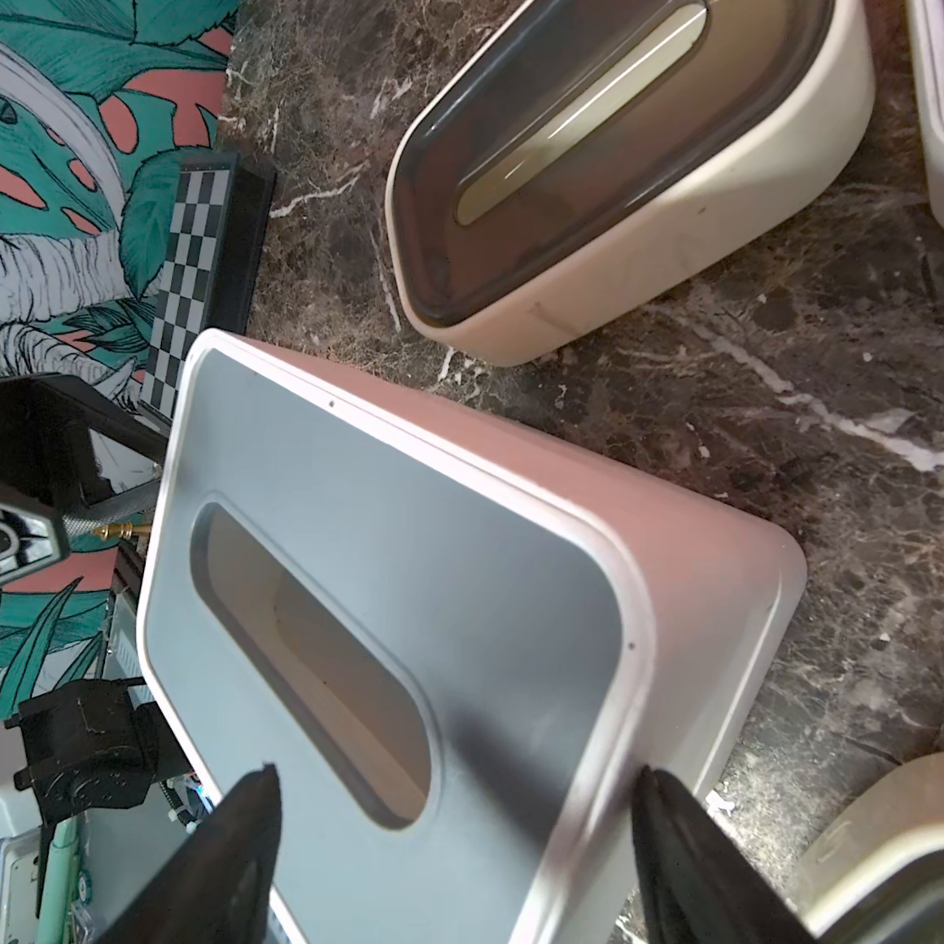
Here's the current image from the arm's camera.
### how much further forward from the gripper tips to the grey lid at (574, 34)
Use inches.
That'd be 8.5 inches.

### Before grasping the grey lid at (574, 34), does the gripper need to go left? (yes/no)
no

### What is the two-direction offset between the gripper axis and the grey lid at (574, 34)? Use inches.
You'd move 1.9 inches to the right and 5.6 inches up.

